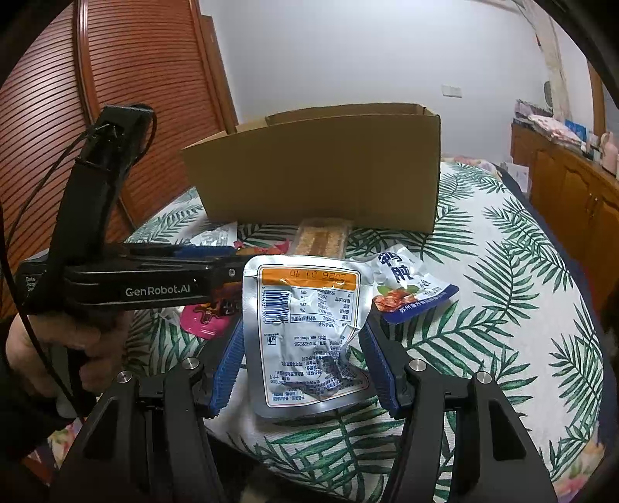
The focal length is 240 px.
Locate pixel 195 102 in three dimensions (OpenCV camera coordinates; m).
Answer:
(-0.527, -0.758, 0.903)

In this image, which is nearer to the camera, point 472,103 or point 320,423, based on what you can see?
point 320,423

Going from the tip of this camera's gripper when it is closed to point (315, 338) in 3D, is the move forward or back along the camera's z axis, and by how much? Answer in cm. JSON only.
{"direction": "back", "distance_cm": 2.5}

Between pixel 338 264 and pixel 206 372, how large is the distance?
79mm

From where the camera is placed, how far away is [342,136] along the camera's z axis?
193 millimetres

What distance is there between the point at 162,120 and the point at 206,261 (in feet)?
3.296

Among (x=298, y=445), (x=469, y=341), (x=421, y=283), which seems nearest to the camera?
(x=298, y=445)

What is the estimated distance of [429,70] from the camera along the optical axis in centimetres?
123.6

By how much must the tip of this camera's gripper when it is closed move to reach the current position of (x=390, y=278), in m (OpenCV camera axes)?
(0.064, -0.021, 0.038)

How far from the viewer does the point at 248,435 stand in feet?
0.358

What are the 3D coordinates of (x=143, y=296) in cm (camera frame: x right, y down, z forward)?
(-7.3, 1.8, 9.1)

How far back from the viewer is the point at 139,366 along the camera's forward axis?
15.5 cm

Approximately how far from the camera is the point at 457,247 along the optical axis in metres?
0.202

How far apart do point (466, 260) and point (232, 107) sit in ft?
7.530

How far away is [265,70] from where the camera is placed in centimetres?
160.9

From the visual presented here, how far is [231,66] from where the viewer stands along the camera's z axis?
5.321 ft

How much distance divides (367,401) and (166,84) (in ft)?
3.980

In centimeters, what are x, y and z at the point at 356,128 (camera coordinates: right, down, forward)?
(4.7, -11.2, 18.3)

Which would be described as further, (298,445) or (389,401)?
(298,445)

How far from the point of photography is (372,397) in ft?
0.381

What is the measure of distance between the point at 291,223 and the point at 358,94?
6.200 feet

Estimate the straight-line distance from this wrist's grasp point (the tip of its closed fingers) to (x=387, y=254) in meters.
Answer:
0.095

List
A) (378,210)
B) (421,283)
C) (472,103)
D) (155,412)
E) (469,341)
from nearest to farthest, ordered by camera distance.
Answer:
(155,412) < (469,341) < (421,283) < (378,210) < (472,103)

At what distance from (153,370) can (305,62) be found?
2181 mm

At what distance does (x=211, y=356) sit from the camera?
0.262 feet

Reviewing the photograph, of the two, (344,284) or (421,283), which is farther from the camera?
(421,283)

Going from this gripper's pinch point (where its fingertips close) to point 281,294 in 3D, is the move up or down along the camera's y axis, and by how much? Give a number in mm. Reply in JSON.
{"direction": "up", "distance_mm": 19}
